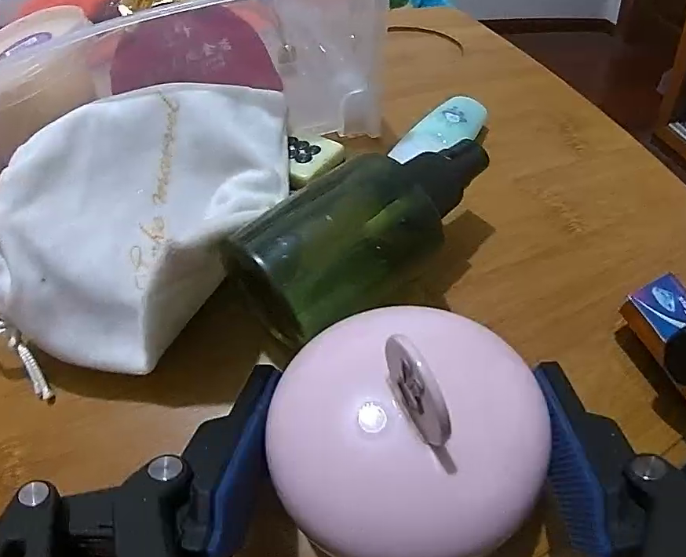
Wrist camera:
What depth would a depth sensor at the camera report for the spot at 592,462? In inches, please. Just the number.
2.9
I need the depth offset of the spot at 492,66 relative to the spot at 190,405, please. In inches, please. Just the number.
5.2
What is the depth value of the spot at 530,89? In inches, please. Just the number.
9.6
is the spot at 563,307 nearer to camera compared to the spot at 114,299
no
